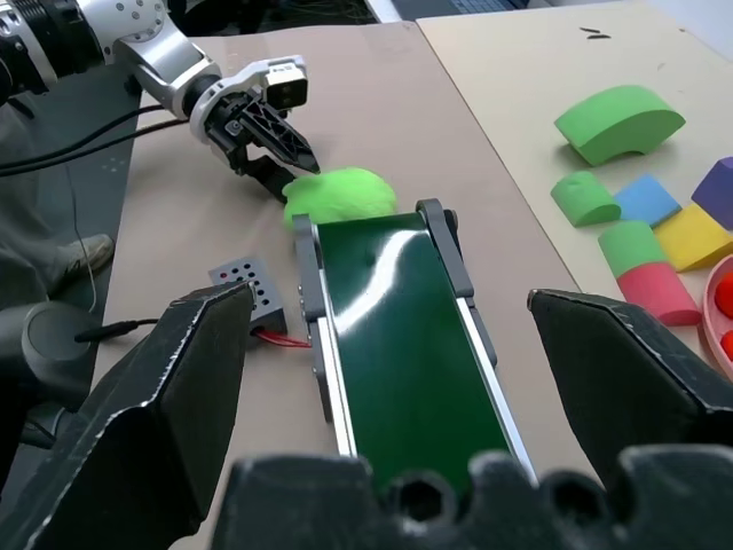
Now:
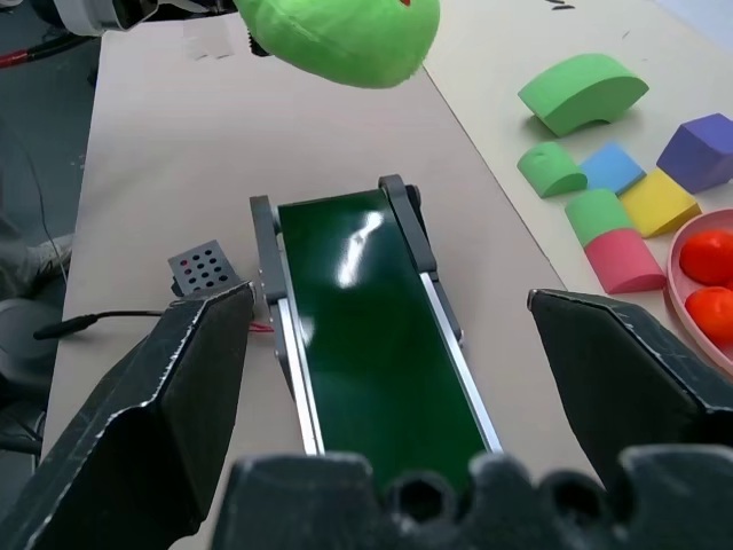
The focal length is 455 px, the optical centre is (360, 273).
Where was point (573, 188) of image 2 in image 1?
[607, 218]
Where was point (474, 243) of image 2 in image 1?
[506, 269]
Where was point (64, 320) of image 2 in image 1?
[105, 324]
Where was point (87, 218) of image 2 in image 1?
[129, 225]
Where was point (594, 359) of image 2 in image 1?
on the gripper
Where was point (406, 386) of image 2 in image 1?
[440, 410]
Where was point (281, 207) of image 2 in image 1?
[320, 226]
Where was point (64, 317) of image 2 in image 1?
[105, 322]
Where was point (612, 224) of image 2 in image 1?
[646, 256]
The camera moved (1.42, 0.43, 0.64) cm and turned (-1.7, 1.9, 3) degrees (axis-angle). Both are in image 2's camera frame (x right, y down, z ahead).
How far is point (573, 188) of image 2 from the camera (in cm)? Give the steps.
In image 1: (607, 218)
Lens distortion: small
With the camera's turn undone = (607, 218) rotated by (1.7, -1.9, -3) degrees = (585, 193)
Parallax in x = 585 - 573 = 12 px
Pixels from centre = 585 - 360 = 225 px
Depth = (focal length * move right - pixels from centre * move ahead) / parallax = (455 * 1.42 - 225 * 0.64) / 12 = (646.1 - 144) / 12 = 502.1 / 12 = 41.8 cm
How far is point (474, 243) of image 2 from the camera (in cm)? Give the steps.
In image 1: (506, 269)
Lens distortion: small
With the camera's turn undone = (506, 269) rotated by (1.7, -1.9, -3) degrees = (489, 248)
Parallax in x = 489 - 474 = 15 px
Pixels from centre = 489 - 360 = 129 px
Depth = (focal length * move right - pixels from centre * move ahead) / parallax = (455 * 1.42 - 129 * 0.64) / 15 = (646.1 - 82.56) / 15 = 563.54 / 15 = 37.6 cm
